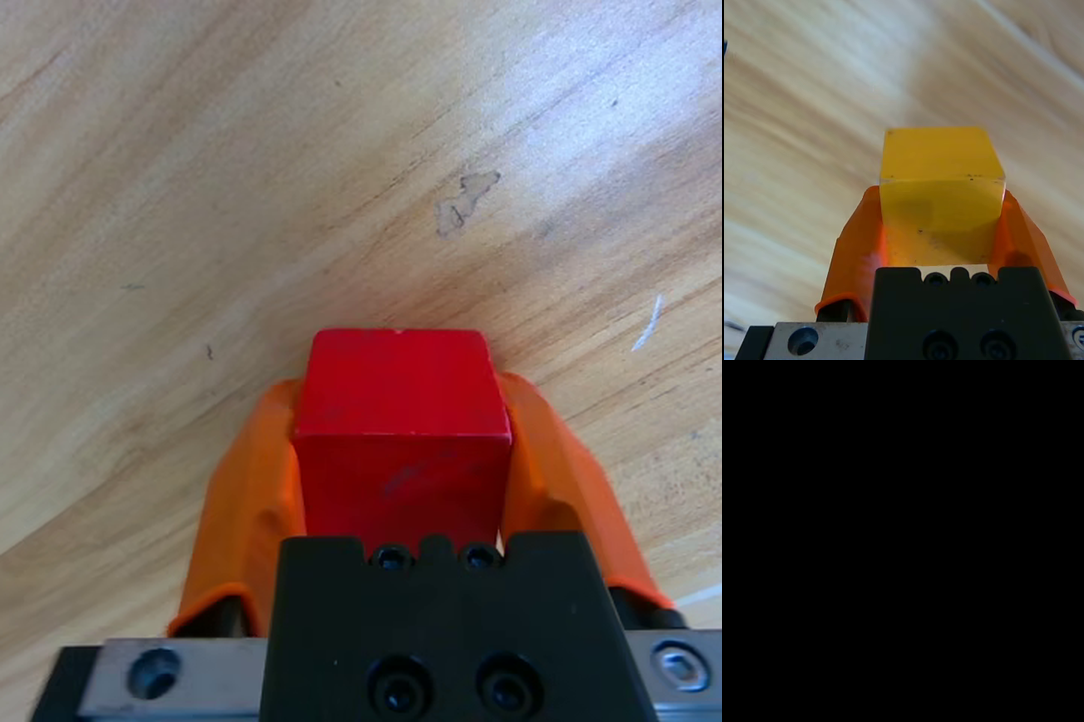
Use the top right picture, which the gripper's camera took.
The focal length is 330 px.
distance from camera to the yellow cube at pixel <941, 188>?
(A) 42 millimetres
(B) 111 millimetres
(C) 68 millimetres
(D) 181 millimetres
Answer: B
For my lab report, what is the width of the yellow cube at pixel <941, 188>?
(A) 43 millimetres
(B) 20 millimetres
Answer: A
